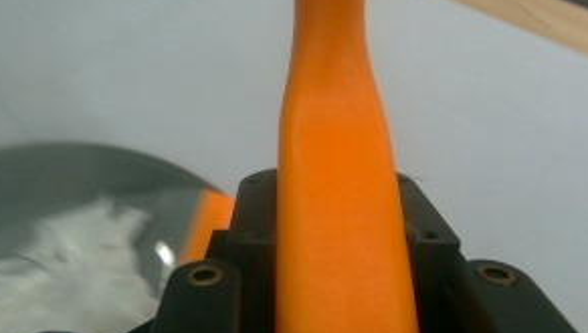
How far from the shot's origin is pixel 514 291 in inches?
2.66

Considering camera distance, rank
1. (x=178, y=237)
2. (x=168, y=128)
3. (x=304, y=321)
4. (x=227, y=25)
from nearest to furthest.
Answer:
(x=304, y=321), (x=178, y=237), (x=168, y=128), (x=227, y=25)

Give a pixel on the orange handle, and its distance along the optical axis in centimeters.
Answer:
(342,243), 7.5 centimeters

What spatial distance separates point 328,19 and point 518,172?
186 mm

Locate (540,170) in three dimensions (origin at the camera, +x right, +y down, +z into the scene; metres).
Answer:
(0.134, 0.002, 0.241)

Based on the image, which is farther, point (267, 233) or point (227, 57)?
point (227, 57)

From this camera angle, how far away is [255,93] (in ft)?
0.916

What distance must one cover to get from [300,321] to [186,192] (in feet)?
0.565

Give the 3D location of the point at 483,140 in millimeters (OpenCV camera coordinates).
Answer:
(109, -15, 255)

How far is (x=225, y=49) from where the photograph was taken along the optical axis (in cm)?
30.8

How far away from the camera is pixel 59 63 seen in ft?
0.978

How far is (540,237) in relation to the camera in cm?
21.5

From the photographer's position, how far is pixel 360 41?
99mm

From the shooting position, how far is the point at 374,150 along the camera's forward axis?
86 millimetres

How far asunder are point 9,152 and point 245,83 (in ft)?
0.475

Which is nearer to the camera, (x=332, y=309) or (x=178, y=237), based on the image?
(x=332, y=309)

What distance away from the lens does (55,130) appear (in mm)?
260

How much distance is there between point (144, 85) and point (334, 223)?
240 millimetres

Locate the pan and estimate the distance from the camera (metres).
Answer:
[9,202], 0.226 metres
